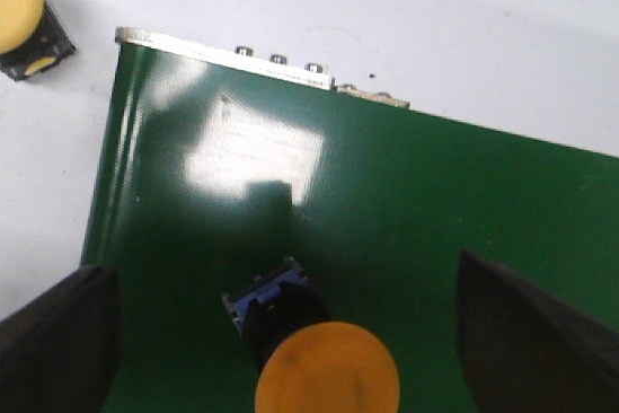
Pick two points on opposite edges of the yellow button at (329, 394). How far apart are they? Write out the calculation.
True size ≈ 3.6 cm
Opposite edges: (256, 394), (398, 394)
Size in the image = 398 - 256 = 142 px
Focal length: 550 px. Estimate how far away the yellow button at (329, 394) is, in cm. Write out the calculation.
Distance = focal length × true size / size in the image = 550 × 3.6 / 142 = 13.9 cm
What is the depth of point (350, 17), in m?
0.282
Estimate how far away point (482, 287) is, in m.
0.107
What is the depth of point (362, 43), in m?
0.284
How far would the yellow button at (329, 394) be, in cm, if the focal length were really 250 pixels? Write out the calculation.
Distance = focal length × true size / size in the image = 250 × 3.6 / 142 = 6.3 cm
